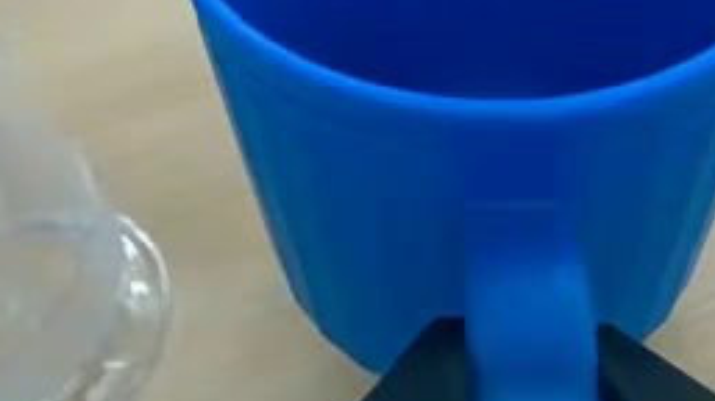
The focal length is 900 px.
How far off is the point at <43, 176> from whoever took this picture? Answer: 24.4 centimetres
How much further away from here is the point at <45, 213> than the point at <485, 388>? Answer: 15.0 centimetres
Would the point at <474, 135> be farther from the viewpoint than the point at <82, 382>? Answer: no
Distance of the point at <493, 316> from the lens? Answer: 9.4 centimetres
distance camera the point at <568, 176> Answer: 10.4 centimetres
